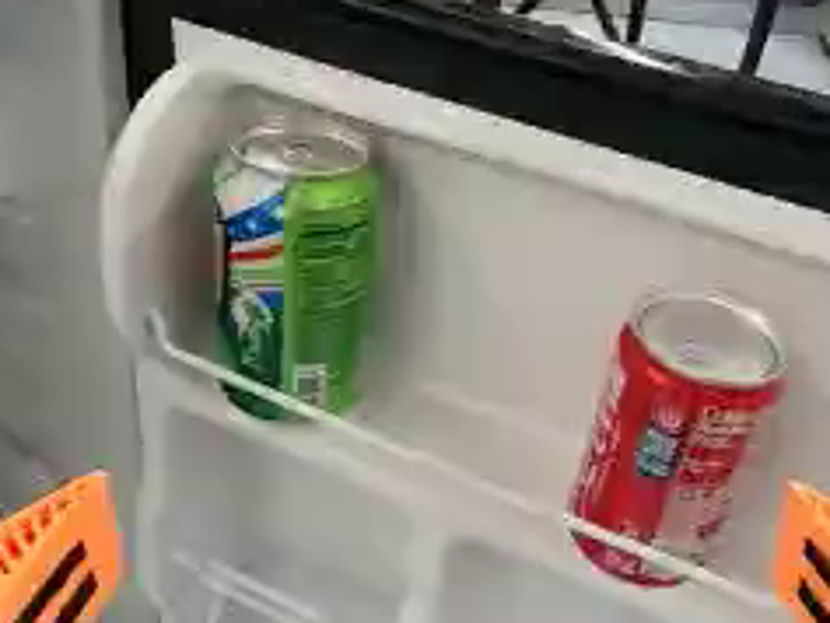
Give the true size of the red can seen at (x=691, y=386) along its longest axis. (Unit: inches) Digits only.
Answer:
3.5
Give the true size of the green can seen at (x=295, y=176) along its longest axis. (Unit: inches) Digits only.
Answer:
4.6
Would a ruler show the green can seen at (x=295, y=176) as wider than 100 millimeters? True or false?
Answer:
False
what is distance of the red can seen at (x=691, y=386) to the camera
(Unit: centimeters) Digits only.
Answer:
26.5
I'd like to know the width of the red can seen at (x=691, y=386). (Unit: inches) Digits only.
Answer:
2.0
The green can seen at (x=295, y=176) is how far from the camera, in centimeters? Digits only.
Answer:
30.1
